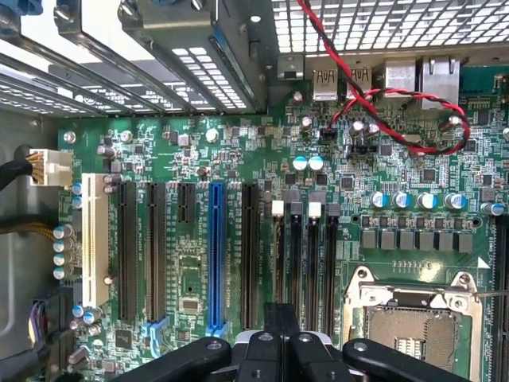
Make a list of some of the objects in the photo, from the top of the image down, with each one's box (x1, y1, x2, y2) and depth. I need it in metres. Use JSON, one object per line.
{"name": "metal expansion slot bracket", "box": [54, 0, 196, 112], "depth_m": 0.091}
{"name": "metal expansion slot bracket", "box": [0, 8, 165, 113], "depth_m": 0.096}
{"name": "green motherboard", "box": [59, 68, 509, 382], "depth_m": 0.191}
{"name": "white power connector", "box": [29, 149, 73, 187], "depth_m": 0.196}
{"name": "white PCI slot", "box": [82, 173, 109, 307], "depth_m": 0.197}
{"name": "black PCIe slot", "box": [117, 181, 138, 320], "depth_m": 0.199}
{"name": "black PCIe slot", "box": [146, 182, 166, 322], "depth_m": 0.196}
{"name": "blue PCIe slot", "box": [206, 182, 227, 337], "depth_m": 0.192}
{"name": "blue capacitor", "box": [72, 182, 82, 196], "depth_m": 0.205}
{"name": "black RAM slot", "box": [177, 183, 196, 224], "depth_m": 0.193}
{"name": "black PCIe slot", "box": [241, 184, 259, 329], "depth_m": 0.188}
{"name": "blue capacitor", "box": [72, 197, 83, 209], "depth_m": 0.205}
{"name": "black RAM slot", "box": [290, 215, 302, 321], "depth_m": 0.188}
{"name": "black PCIe slot", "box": [323, 217, 339, 337], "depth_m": 0.185}
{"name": "black PCIe slot", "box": [273, 217, 285, 303], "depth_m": 0.193}
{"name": "black PCIe slot", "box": [305, 220, 320, 331], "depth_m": 0.189}
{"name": "blue capacitor", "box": [72, 305, 85, 318], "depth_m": 0.208}

